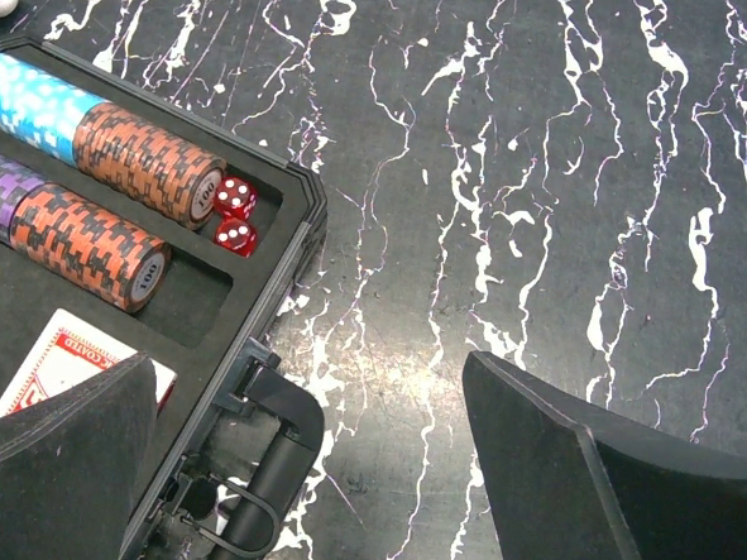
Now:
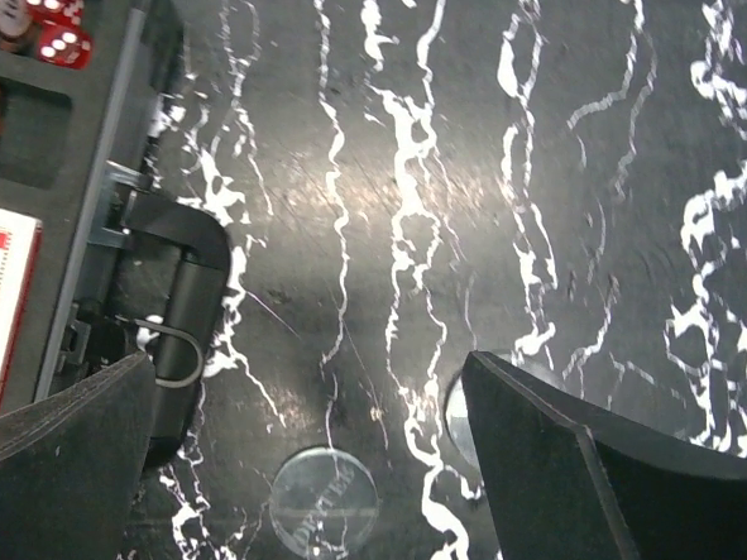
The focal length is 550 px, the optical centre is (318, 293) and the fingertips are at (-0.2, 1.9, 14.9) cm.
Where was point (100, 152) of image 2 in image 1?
[245, 328]
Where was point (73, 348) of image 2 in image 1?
[171, 498]
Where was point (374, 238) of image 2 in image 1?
[456, 451]
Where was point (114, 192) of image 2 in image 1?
[246, 364]
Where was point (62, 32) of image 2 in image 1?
[238, 224]
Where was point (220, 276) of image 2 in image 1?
[310, 456]
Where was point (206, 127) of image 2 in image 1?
[324, 317]
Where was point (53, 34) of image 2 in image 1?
[231, 225]
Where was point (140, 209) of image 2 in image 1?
[262, 382]
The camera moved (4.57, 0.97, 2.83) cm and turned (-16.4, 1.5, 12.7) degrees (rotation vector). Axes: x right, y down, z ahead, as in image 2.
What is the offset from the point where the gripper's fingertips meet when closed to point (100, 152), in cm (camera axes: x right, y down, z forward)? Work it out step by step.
Match in image 1: (245, 328)
Lens distortion: small
Without the rotation = (245, 328) rotated by (16.4, -1.5, -12.7) degrees = (221, 187)
Disparity in x = 221 - 100 = 121 px
Pixels from centre = 221 - 318 = -97 px
Depth = (focal length · move right - pixels from centre · move ahead) / disparity = (550 · 4.57 - (-97) · 2.83) / 121 = (2513.5 - (-274.51)) / 121 = 2788.01 / 121 = 23.0 cm
Right of the camera = (x - centre x) · depth / focal length = (100 - 318) · 23.0 / 550 = -9.1 cm
Down from the camera = (y - centre y) · depth / focal length = (152 - 293) · 23.0 / 550 = -5.9 cm
From the fingertips = (right, down, depth) - fingertips = (-9.1, -5.9, 23.0) - (-0.2, 1.9, 14.9) = (-8.9, -7.8, 8.1) cm
Would closing now pinch that exact spot? no
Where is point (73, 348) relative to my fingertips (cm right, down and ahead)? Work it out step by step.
Match in image 1: (171, 498)
Lens distortion: small
Without the rotation = (171, 498) rotated by (16.4, -1.5, -12.7) degrees = (195, 360)
Disparity in x = 195 - 73 = 122 px
Pixels from centre = 195 - 318 = -123 px
Depth = (focal length · move right - pixels from centre · move ahead) / disparity = (550 · 4.57 - (-123) · 2.83) / 122 = (2513.5 - (-348.09)) / 122 = 2861.59 / 122 = 23.5 cm
Right of the camera = (x - centre x) · depth / focal length = (73 - 318) · 23.5 / 550 = -10.5 cm
Down from the camera = (y - centre y) · depth / focal length = (348 - 293) · 23.5 / 550 = 2.4 cm
From the fingertips = (right, down, depth) - fingertips = (-10.5, 2.4, 23.5) - (-0.2, 1.9, 14.9) = (-10.3, 0.5, 8.6) cm
Would closing now pinch that exact spot? no
